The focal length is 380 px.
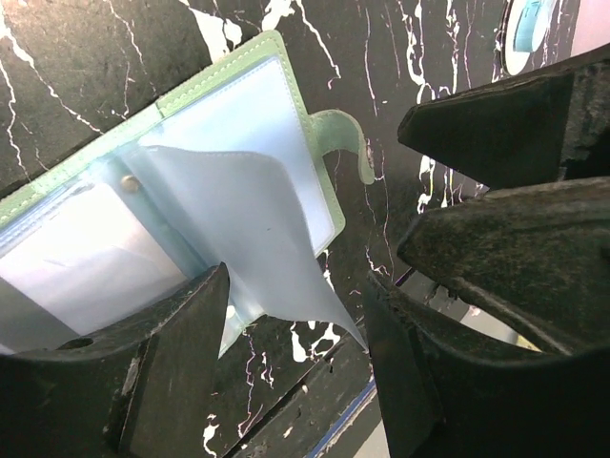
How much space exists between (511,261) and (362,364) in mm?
231

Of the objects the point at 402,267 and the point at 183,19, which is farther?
the point at 402,267

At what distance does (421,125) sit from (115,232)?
11.2cm

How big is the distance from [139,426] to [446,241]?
0.068m

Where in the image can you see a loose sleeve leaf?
(249, 230)

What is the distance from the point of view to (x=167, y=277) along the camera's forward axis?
0.452ft

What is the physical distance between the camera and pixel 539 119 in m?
0.125

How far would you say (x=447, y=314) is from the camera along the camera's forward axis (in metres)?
0.380

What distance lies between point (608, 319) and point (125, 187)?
0.130 m

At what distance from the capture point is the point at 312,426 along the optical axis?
252mm

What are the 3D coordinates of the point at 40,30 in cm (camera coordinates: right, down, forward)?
(-6.8, -5.3, 9.7)

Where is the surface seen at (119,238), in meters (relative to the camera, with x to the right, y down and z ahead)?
(-0.058, 0.002, 0.122)

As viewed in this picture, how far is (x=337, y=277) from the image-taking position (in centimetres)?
22.5

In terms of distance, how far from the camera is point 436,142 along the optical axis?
0.137 meters

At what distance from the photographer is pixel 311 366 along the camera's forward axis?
0.229 metres

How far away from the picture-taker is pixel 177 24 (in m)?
0.122

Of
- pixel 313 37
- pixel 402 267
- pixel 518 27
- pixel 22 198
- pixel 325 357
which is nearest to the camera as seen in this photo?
pixel 22 198

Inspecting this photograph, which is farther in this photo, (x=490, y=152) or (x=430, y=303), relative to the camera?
(x=430, y=303)
